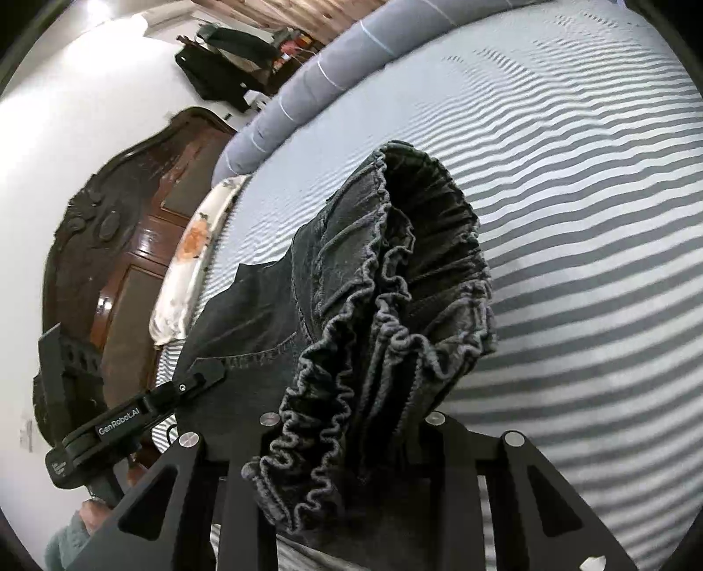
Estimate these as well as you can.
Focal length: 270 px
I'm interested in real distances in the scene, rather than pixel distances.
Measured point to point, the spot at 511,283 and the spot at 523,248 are one inch apart.
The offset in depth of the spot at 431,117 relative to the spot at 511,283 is five inches.
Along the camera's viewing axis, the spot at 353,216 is four inches out.
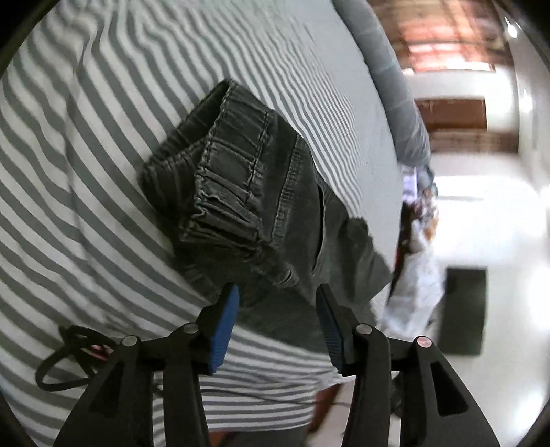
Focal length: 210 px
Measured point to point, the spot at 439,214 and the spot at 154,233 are one hundred seven inches apart.
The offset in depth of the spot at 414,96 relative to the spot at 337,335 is eighty-eight inches.
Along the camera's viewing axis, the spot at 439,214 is seventy-seven inches out.
